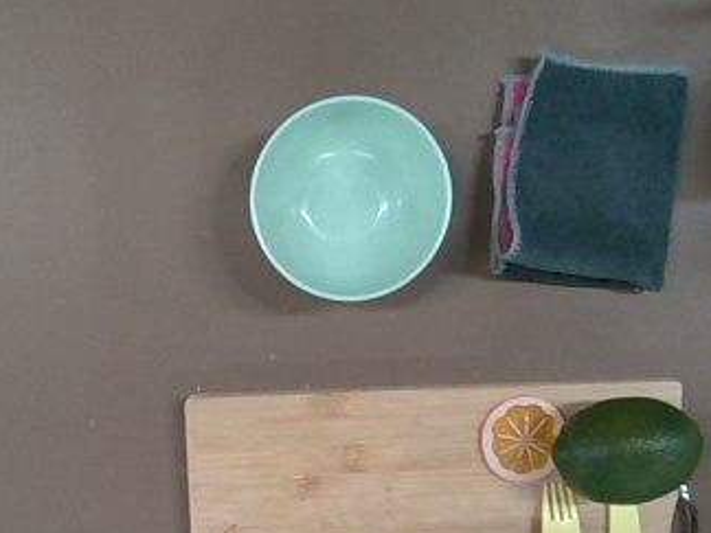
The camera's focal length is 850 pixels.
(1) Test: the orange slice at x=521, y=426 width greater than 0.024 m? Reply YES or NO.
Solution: YES.
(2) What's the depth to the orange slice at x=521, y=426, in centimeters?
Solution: 55.9
